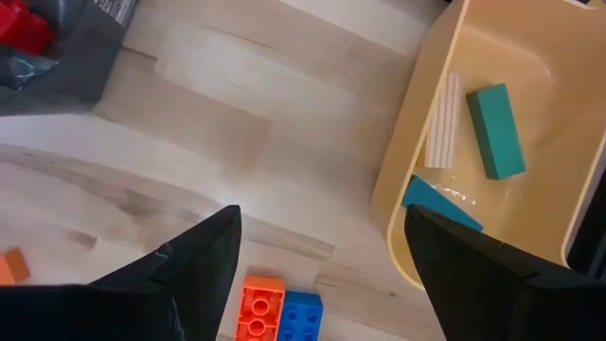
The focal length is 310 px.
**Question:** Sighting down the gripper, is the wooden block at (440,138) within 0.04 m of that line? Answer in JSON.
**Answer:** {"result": false}

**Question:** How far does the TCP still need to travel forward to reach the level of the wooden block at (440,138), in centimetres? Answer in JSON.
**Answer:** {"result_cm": 13.3}

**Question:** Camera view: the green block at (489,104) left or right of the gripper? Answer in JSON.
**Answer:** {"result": "right"}

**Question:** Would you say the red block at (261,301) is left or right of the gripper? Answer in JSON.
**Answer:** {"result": "left"}

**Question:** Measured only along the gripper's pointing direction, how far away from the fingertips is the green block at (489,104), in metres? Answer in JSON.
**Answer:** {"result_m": 0.142}

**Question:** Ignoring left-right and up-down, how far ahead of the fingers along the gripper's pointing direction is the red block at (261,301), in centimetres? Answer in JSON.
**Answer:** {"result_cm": 8.8}

